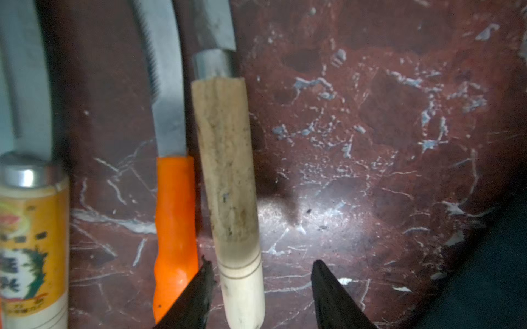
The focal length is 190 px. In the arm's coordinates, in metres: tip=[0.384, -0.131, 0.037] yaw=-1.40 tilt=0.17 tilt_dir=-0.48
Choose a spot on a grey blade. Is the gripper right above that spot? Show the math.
Grey blade: pixel (154, 11)
Spot straight below the gripper: (260, 241)
Gap right in the image ≈ -0.038 m
Gap up in the image ≈ 0.106 m
Image right, in the arm's axes = (cos(yaw), sin(yaw)) = (cos(-1.40), sin(-1.40)) = (0.170, -0.985)
Image up, in the arm's axes = (-sin(yaw), cos(yaw)) = (0.985, 0.170)
Move = gap right × image right + gap up × image up = -0.038 × (0.170, -0.985) + 0.106 × (0.985, 0.170) = (0.098, 0.055) m
New position = tip + move = (0.384, -0.131) + (0.098, 0.055) = (0.482, -0.076) m
Distance to move = √(0.098² + 0.055²) = 0.112 m
Lined up (within 0.02 m)? 0.112 ≥ 0.02, so no
